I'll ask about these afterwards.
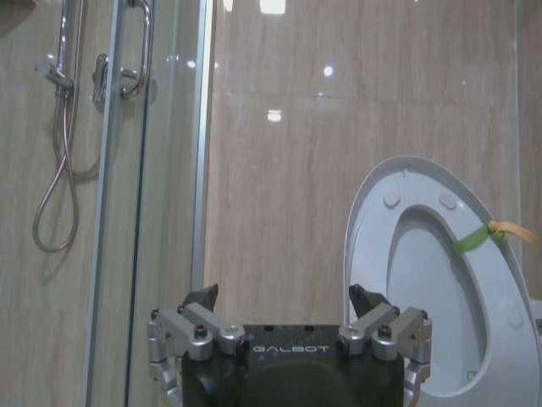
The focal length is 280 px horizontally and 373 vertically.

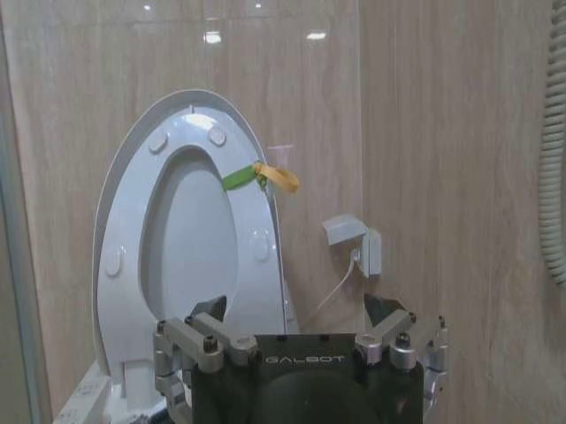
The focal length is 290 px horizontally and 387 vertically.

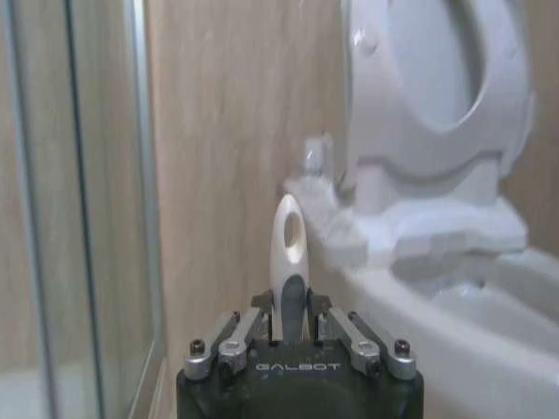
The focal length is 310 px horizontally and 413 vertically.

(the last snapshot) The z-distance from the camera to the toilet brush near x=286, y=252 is 19.6 centimeters.
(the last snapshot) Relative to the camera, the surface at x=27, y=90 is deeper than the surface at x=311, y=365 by 25.8 centimeters.
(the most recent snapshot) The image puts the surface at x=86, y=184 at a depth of 45.2 centimeters.
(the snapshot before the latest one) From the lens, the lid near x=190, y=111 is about 64.3 centimeters away.
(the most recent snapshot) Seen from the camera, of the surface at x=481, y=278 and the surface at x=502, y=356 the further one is the surface at x=481, y=278.
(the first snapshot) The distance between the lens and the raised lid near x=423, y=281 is 63.7 centimeters.
